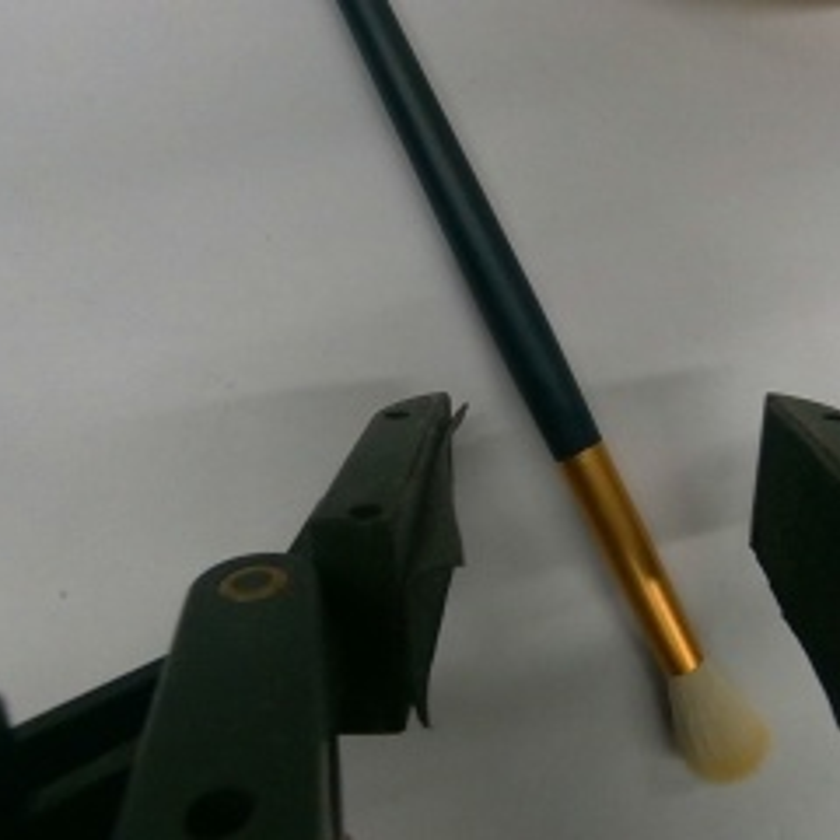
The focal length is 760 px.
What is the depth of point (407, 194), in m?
0.112
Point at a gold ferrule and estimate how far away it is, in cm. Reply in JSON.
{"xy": [589, 474], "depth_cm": 11.2}
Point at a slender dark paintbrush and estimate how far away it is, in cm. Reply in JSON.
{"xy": [719, 726], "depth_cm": 11.6}
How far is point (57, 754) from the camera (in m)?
0.061
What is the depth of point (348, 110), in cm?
11.1
